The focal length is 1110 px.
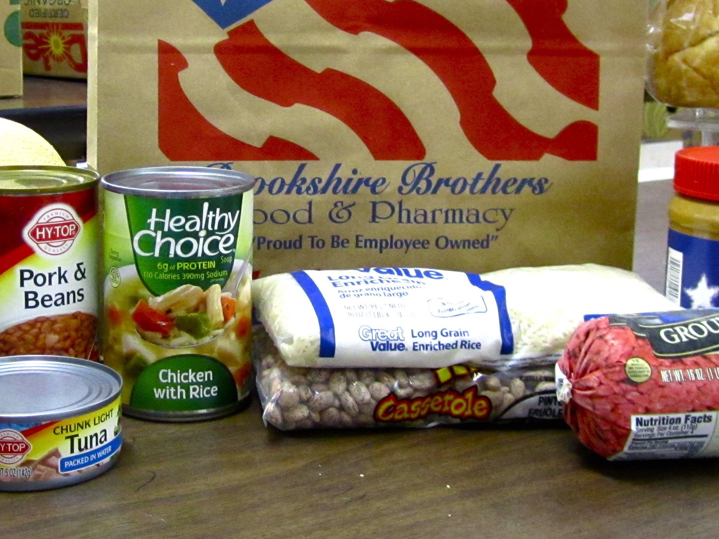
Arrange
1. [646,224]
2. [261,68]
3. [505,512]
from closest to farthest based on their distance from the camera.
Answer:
1. [505,512]
2. [261,68]
3. [646,224]

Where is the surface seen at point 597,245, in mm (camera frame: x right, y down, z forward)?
(183, -21, 892)

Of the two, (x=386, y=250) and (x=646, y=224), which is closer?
(x=386, y=250)

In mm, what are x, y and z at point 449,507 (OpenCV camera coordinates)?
(45, 123, 608)

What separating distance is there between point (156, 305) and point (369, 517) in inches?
7.1

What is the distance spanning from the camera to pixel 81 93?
2193 millimetres

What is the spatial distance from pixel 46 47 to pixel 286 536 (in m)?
2.01

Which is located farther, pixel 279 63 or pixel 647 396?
pixel 279 63

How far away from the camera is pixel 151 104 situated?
77 centimetres

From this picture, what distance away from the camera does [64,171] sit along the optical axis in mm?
713

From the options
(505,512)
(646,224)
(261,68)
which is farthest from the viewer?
(646,224)

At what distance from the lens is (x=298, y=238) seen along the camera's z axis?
0.84 m

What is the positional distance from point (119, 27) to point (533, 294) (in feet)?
1.09

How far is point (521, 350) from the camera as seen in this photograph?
27.5 inches

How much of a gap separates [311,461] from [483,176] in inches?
11.6

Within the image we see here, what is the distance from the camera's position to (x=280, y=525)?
576mm

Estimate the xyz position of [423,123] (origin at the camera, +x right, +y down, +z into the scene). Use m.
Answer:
(0.05, -0.11, 0.83)

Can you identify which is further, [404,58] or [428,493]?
[404,58]

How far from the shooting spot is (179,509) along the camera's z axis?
1.92 feet

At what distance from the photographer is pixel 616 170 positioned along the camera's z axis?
2.87 ft

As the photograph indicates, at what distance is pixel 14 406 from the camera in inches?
24.0

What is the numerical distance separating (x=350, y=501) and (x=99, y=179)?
0.81 ft

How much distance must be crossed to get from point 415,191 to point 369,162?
0.04 meters
